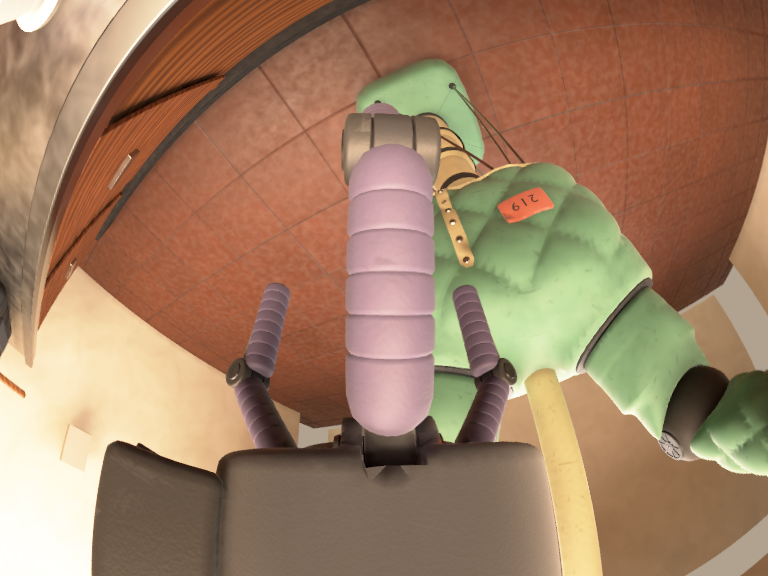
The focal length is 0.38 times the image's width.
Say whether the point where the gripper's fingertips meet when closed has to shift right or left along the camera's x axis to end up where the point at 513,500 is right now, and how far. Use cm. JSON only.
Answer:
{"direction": "right", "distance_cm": 2.5}

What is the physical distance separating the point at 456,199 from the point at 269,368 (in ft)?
1.188

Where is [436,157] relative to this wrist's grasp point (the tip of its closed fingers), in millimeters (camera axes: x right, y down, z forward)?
(13, -3, -86)

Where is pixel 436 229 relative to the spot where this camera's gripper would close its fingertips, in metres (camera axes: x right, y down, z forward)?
(0.073, -0.059, 0.245)

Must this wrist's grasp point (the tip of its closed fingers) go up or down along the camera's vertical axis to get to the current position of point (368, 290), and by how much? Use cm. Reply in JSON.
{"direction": "down", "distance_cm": 1.8}

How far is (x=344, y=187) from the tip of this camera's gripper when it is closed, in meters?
1.412

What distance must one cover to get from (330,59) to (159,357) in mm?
2856

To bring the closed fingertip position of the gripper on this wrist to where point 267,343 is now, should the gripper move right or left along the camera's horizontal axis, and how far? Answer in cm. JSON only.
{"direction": "left", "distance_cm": 4.6}

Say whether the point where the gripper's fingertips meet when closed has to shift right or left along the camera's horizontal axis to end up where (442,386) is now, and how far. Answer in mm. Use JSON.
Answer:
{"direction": "right", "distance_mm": 71}

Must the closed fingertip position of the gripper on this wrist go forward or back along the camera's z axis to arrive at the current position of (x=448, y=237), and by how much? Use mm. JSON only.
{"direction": "forward", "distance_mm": 225}

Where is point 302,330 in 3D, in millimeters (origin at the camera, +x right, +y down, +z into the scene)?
(-669, 349, 2334)

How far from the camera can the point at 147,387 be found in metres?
1.985

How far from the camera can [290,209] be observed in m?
1.508

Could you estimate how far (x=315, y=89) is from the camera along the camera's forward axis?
105.4 centimetres

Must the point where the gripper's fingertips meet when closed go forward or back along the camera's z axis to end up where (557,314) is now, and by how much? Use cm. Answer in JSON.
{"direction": "forward", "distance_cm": 15.4}

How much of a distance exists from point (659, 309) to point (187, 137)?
5.790ft

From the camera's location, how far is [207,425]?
244.1 centimetres

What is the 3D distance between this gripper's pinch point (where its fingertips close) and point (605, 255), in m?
0.282

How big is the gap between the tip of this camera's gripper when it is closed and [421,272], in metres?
0.090

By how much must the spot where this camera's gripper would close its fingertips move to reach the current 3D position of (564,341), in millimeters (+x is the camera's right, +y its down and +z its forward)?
(220, 81, 171)
